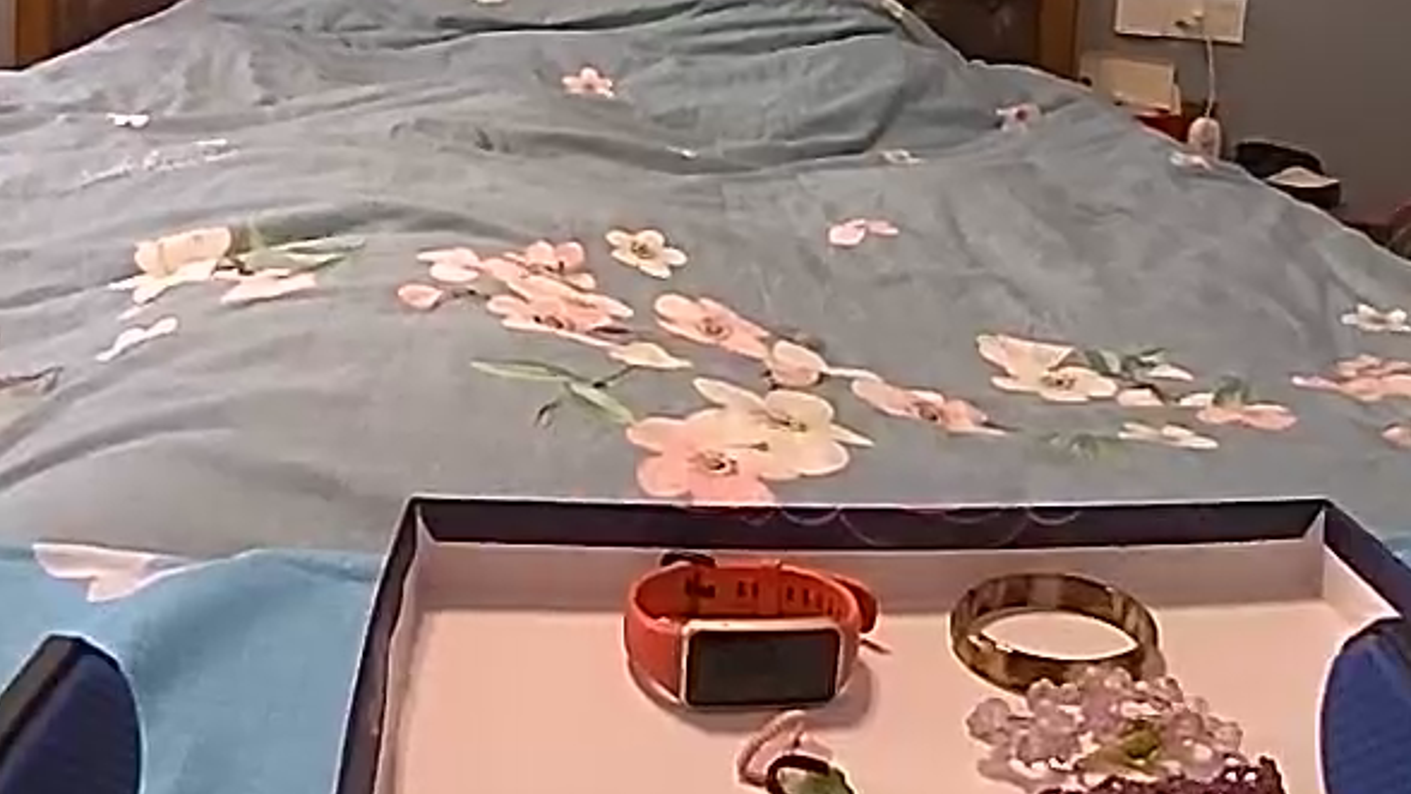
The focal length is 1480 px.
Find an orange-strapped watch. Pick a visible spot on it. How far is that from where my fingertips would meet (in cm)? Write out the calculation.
Where the fingertips would meet: at (724, 609), depth ≈ 13.1 cm
Orange-strapped watch: at (716, 632), depth ≈ 36.8 cm
Forward = object depth − fingertip depth = 36.8 − 13.1 = 23.7 cm
Right of the fingertips ≈ -0.3 cm
Down from the fingertips ≈ 6.9 cm
Distance = √(forward² + right² + down²) = √(23.7² + (-0.3)² + 6.9²) = 24.7 cm
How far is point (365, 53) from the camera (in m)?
1.921
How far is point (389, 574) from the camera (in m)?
0.380
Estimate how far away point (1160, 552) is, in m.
0.448
